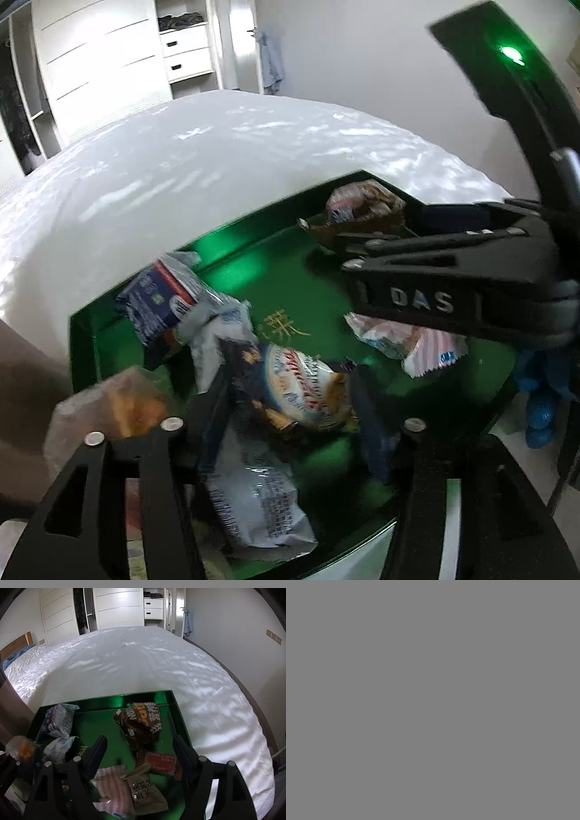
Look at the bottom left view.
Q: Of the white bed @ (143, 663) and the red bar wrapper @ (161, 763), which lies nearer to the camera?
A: red bar wrapper
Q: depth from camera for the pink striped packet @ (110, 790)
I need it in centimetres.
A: 9.0
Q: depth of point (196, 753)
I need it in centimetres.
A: 7.6
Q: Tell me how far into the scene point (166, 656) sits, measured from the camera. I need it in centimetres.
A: 33.2
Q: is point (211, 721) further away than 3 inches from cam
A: Yes
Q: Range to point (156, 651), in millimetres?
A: 362
